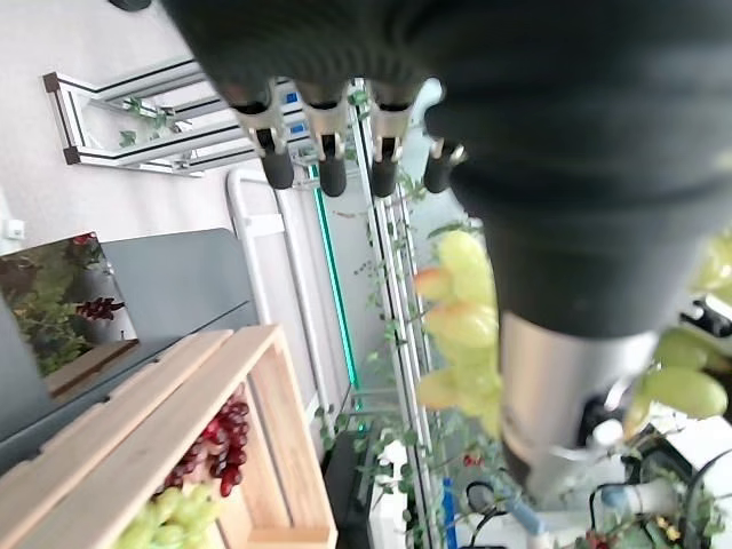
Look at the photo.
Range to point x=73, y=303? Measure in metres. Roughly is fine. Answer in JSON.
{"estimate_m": 0.44}
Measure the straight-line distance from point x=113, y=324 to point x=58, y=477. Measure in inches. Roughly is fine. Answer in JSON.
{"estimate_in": 9}
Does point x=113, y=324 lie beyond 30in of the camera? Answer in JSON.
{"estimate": false}
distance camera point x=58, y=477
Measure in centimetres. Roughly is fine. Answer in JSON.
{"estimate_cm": 30}
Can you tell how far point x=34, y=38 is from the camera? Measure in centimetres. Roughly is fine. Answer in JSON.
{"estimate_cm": 83}
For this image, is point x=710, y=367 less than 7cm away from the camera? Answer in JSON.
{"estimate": false}
